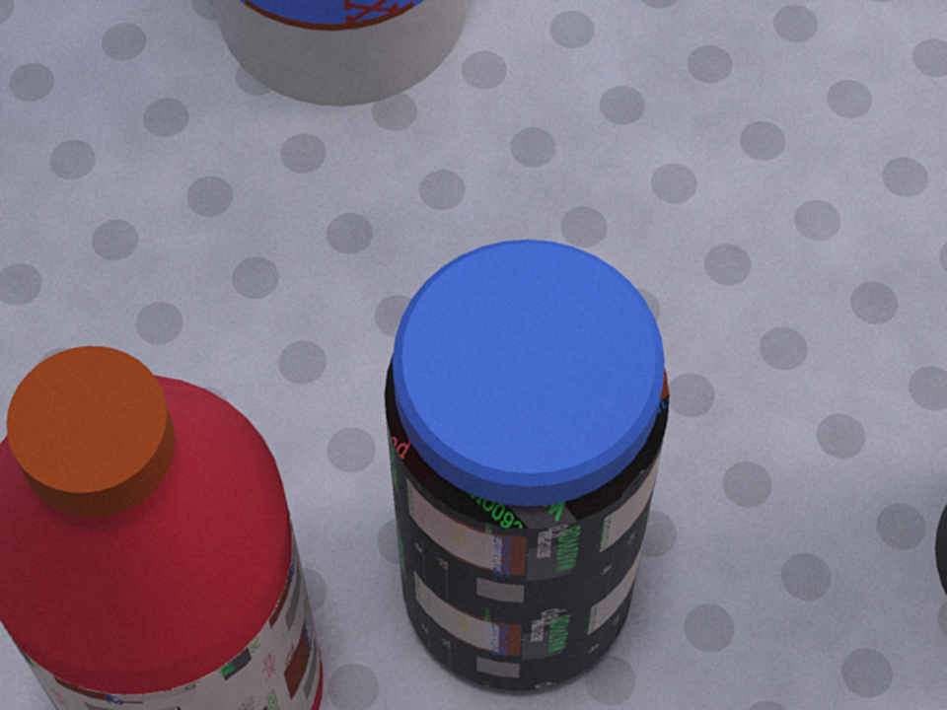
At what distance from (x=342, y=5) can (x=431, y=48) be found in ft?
0.155

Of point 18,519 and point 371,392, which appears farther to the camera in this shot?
point 371,392

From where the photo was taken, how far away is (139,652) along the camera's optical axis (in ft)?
1.444

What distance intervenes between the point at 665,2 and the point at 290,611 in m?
0.257

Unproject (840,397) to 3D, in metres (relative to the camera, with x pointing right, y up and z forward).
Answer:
(0.101, -0.012, 0.601)

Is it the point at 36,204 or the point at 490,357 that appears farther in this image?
the point at 36,204

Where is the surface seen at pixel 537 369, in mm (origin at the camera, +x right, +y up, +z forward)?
(13, -3, 445)

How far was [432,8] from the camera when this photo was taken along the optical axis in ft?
2.022

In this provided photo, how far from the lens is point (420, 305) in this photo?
0.451m

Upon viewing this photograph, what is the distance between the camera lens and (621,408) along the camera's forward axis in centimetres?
44.1

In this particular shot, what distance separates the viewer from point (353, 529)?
58.5cm

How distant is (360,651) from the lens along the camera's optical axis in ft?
1.872

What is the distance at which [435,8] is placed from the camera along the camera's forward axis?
2.027 feet

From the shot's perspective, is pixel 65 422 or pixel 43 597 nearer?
pixel 65 422

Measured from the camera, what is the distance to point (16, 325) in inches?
24.04

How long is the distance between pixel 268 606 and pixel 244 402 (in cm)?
14.7

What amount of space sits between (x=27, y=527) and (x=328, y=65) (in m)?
0.228

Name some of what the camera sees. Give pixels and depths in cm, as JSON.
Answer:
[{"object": "bottle", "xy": [148, 545], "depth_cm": 42.6}]
